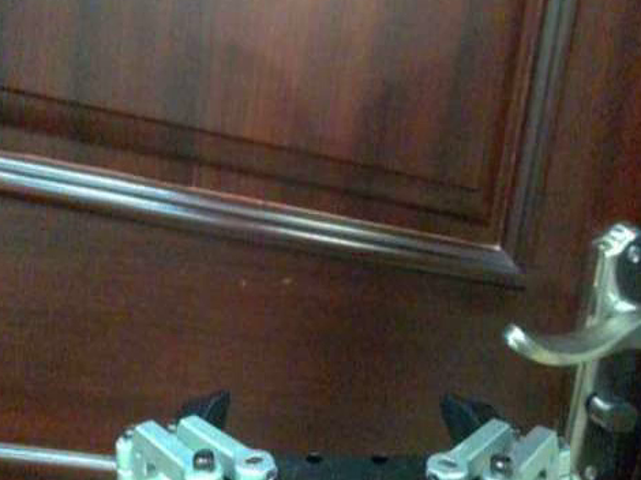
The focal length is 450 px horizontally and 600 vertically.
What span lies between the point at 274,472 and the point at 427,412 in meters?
0.199

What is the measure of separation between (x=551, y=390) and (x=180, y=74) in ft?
0.939

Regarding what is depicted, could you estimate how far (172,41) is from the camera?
251 millimetres

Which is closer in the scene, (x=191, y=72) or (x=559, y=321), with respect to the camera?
(x=191, y=72)

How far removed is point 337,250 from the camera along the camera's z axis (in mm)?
272

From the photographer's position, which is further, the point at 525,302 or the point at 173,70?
the point at 525,302

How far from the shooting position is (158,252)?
0.261 m

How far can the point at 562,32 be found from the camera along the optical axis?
275 millimetres

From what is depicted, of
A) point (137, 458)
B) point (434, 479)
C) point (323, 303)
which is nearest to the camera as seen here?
point (434, 479)

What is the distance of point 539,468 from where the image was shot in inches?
4.99

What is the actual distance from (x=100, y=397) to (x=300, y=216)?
15.0 centimetres

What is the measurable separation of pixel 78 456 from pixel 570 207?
1.103 ft

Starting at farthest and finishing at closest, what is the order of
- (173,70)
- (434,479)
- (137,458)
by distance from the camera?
1. (173,70)
2. (137,458)
3. (434,479)

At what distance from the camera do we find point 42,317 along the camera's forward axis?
0.846 feet

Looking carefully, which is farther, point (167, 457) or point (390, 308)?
point (390, 308)

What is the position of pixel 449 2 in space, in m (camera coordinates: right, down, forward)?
(0.076, -0.106, 0.266)

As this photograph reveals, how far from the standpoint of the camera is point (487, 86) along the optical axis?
0.903ft

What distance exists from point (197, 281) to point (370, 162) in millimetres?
119

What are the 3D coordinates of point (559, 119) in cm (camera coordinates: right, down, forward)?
(15.1, -5.7, 28.2)

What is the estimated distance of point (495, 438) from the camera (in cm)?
13.2

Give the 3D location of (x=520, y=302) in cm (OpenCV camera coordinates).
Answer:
(13.2, 3.1, 29.3)

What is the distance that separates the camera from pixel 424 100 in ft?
0.890

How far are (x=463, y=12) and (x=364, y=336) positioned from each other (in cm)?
15.9
